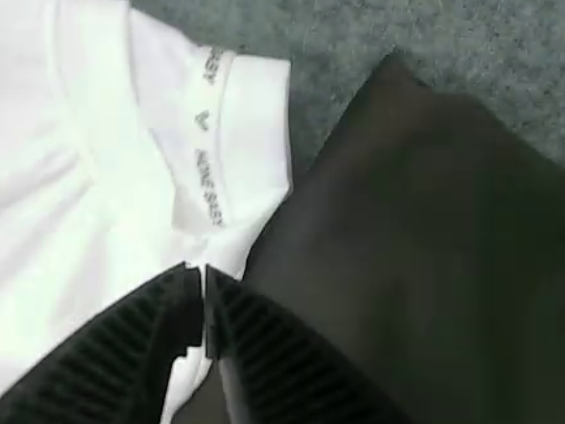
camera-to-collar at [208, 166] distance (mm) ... 183
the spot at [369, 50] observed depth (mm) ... 192
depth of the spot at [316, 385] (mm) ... 95
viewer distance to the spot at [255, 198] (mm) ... 185
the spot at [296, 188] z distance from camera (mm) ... 192
